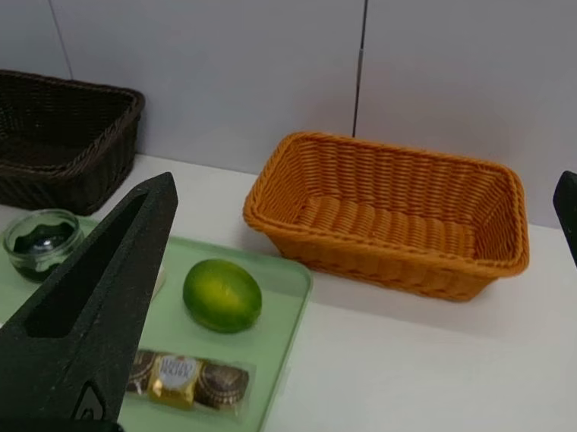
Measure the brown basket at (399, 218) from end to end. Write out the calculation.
True span: about 28.8 cm
Edges: (250, 193), (528, 241)
Span in the image = sqrt((528 - 250)^2 + (241 - 193)^2) = 282 px
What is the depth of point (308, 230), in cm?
48.7
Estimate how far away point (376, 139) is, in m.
0.625
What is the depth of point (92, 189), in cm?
60.4
